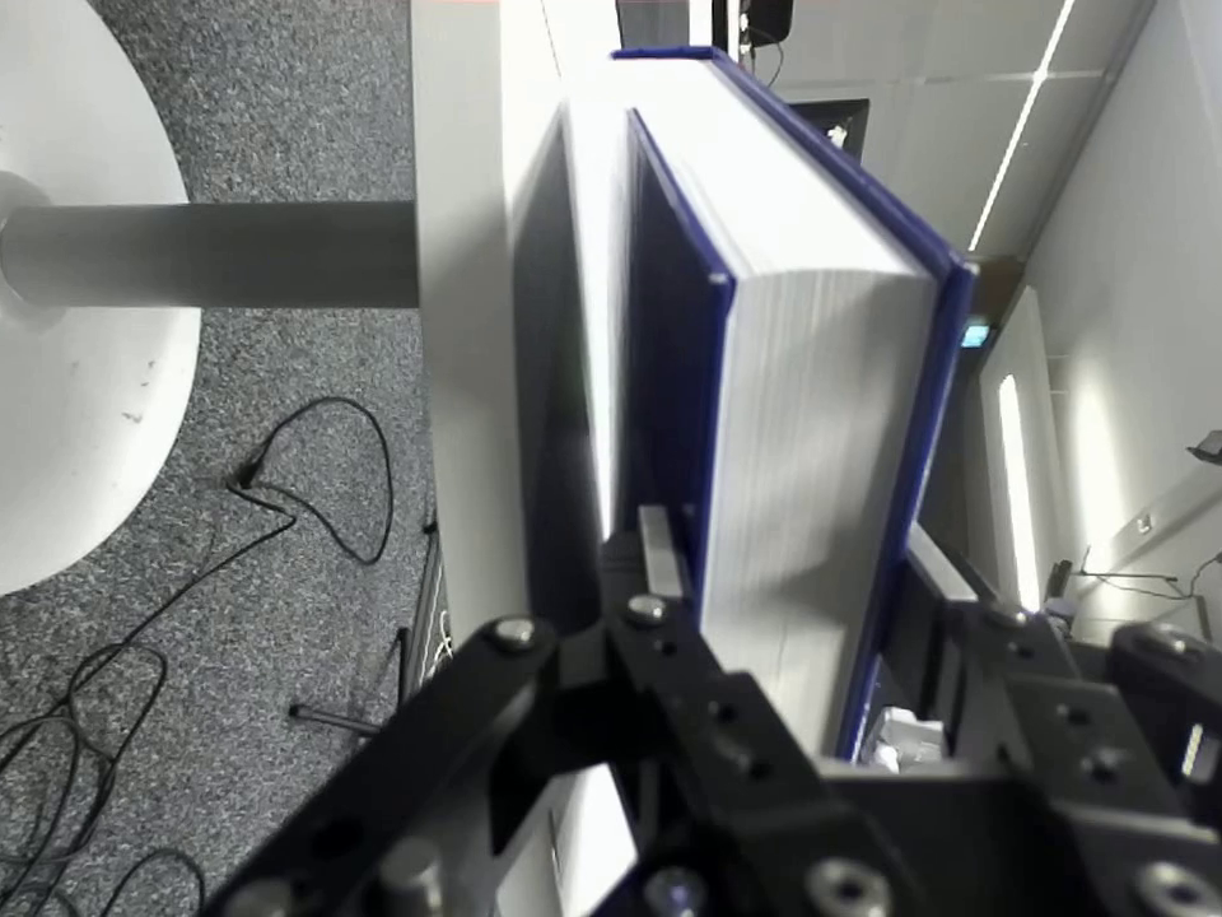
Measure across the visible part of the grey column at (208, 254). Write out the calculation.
True size ≈ 8.5 cm
Opposite edges: (208, 204), (208, 307)
Apparent size = 307 - 204 = 103 px
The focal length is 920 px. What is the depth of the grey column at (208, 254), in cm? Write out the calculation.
Depth = focal length · true size / apparent size = 920 · 8.5 / 103 = 75.9 cm
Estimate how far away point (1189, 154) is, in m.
3.717
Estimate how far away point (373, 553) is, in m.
1.669
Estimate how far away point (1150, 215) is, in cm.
396.4
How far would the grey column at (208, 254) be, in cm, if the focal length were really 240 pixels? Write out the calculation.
Depth = focal length · true size / apparent size = 240 · 8.5 / 103 = 19.8 cm
